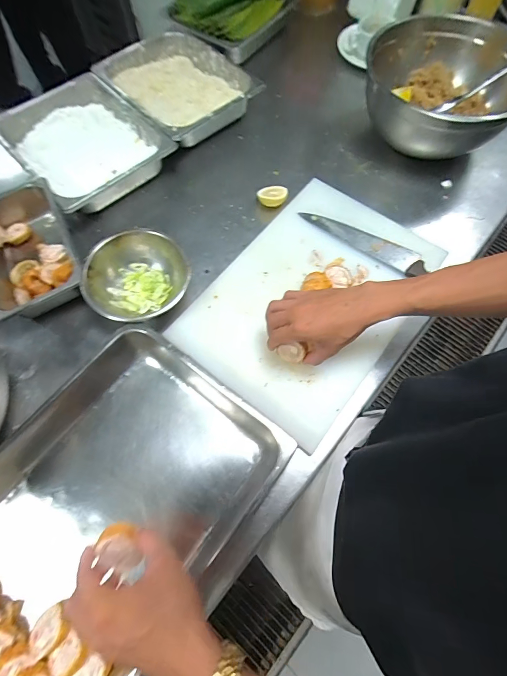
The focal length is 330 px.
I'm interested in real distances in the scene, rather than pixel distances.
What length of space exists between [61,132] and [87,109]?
83 millimetres

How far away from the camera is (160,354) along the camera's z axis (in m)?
0.549

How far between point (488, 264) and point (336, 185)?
40.6 centimetres

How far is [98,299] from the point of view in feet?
1.757

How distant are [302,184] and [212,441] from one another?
578 millimetres

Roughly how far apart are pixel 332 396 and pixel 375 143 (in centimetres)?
62.8

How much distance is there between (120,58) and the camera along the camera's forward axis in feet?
2.640

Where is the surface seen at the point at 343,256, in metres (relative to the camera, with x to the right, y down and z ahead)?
(0.168, -0.151, 0.621)

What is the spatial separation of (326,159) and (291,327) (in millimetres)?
508

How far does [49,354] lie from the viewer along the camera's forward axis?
0.577m

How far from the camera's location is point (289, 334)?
1.444ft

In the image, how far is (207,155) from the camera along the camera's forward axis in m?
0.770

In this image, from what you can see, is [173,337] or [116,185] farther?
[116,185]

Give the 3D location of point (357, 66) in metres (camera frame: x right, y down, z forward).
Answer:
(0.278, -0.727, 0.895)

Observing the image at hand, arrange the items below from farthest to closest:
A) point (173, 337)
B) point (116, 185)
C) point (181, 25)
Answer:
point (181, 25)
point (116, 185)
point (173, 337)

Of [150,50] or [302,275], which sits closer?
[302,275]

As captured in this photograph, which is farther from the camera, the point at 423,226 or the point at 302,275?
the point at 423,226

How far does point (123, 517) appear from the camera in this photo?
0.486m

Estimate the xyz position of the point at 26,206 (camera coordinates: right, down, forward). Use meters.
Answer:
(-0.485, -0.280, 0.712)

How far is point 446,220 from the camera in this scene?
27.33 inches

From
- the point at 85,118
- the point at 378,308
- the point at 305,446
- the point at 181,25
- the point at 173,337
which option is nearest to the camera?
the point at 378,308

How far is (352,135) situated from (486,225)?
0.366 m

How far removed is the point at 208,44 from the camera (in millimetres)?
874
